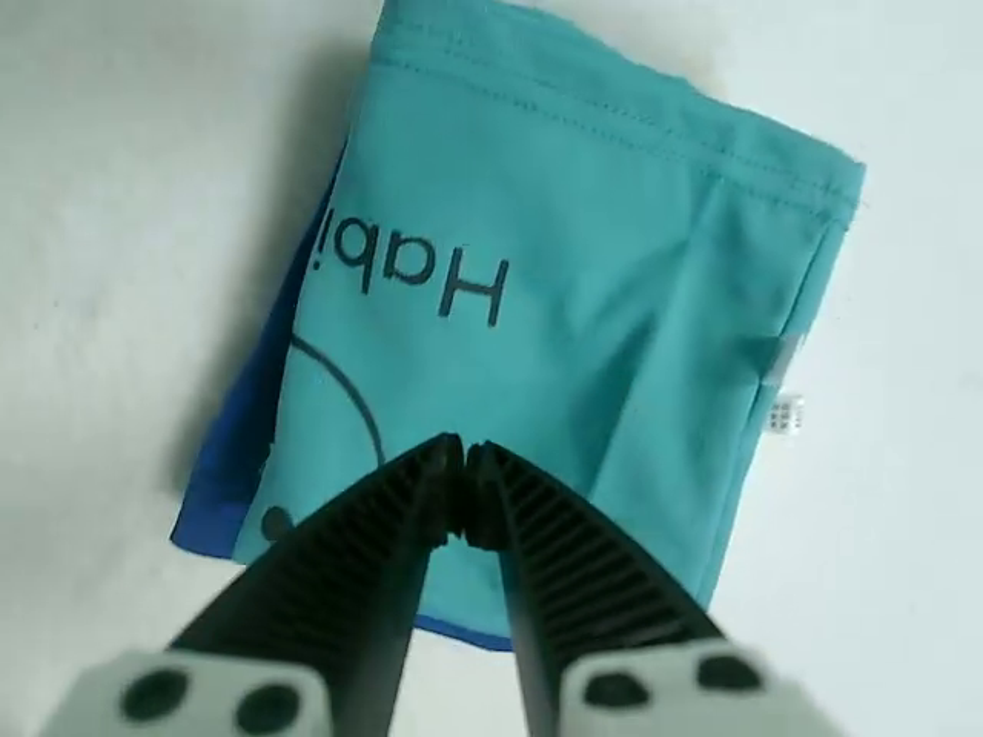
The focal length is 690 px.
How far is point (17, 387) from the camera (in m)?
0.216
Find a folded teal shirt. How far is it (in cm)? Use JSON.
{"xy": [615, 307], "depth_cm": 18.8}
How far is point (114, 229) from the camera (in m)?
0.210
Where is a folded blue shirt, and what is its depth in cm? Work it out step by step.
Pixel: (215, 515)
Opposite edges: (296, 255), (765, 429)
Size in the image = √((765 − 296)² + (429 − 255)²) = 500 px
Real size ≈ 14.6 cm
Depth = focal length × real size / size in the image = 690 × 14.6 / 500 = 20.1 cm
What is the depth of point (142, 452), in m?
0.228
